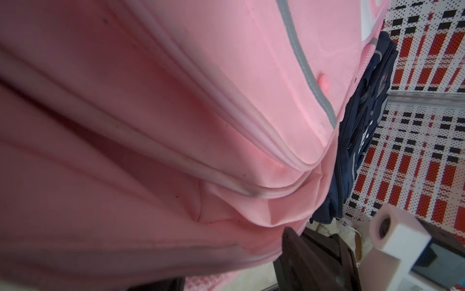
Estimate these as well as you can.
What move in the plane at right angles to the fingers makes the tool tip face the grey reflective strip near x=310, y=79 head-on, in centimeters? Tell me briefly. Translate 5.2 centimetres to the right and 7.5 centimetres up.
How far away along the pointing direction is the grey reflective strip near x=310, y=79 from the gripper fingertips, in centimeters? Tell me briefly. Around 5.4 centimetres to go.
